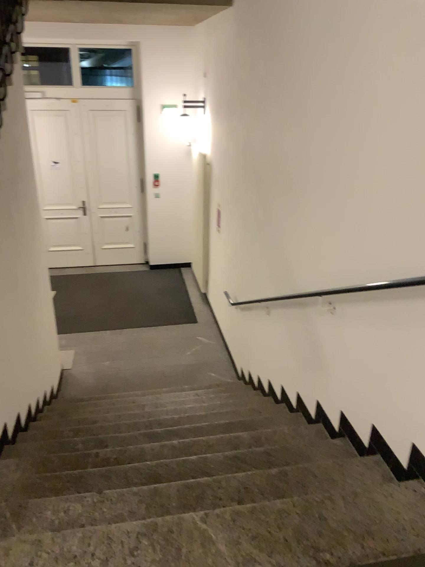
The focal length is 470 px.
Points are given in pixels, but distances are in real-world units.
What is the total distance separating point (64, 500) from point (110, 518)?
0.27 metres

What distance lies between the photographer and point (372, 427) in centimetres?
222

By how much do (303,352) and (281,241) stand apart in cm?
82

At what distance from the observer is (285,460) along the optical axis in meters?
2.31

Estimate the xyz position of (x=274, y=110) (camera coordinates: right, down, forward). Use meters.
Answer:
(0.44, -1.18, 3.32)

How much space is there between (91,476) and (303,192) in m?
2.01

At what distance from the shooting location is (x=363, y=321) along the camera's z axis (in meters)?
2.33

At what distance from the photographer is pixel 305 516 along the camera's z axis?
1725mm

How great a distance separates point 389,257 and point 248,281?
227 centimetres

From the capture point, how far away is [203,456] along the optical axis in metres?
2.42

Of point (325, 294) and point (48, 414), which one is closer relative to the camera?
point (325, 294)

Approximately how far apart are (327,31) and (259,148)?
1.47 meters

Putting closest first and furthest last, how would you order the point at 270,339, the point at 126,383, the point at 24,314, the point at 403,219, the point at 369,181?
the point at 403,219 → the point at 369,181 → the point at 24,314 → the point at 270,339 → the point at 126,383

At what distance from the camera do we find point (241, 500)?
6.06ft

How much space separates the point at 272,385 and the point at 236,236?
1347 millimetres

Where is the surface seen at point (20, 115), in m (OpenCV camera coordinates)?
(-1.43, -1.21, 3.52)

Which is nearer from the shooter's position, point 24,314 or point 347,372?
point 347,372

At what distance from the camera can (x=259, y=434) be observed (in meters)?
2.80

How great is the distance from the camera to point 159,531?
166 cm

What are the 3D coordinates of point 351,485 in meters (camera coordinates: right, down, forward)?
(0.58, 0.86, 1.95)

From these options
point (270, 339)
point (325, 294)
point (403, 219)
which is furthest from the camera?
point (270, 339)

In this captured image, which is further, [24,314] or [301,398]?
[24,314]

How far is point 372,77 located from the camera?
2.10 meters
